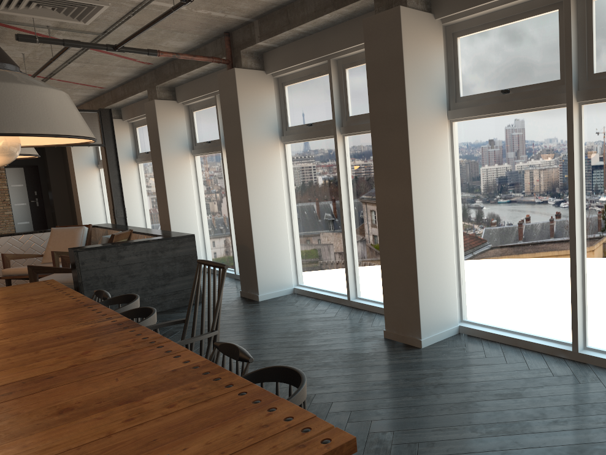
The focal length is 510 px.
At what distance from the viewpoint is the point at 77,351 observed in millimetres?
2473

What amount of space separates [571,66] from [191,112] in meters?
6.76

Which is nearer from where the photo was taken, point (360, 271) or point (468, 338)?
point (468, 338)

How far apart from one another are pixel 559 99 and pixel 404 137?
47.9 inches

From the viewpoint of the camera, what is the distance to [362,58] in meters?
5.11

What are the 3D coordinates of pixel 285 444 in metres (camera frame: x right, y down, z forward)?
(-0.04, 0.54, 1.35)

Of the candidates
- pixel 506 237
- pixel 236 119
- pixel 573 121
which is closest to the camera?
pixel 573 121

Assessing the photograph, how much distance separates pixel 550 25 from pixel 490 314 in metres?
2.32

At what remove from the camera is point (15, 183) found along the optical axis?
54.1ft

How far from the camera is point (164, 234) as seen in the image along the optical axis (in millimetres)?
6946

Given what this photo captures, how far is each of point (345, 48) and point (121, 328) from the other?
11.1ft

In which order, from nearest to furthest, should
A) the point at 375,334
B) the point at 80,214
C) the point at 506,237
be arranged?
the point at 506,237
the point at 375,334
the point at 80,214

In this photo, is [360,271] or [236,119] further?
[236,119]

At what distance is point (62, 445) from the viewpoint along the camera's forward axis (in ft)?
5.20

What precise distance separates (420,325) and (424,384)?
2.45ft

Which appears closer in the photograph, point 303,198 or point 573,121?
point 573,121

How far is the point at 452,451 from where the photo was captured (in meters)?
2.52

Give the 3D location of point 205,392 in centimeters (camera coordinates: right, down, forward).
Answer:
(-29, 52, 179)

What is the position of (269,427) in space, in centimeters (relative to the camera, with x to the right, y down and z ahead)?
(-8, 54, 146)

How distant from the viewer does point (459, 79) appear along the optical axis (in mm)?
4086

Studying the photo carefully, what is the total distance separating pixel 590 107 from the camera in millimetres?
3080

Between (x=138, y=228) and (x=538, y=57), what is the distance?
20.5 ft

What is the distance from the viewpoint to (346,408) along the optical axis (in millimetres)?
3238
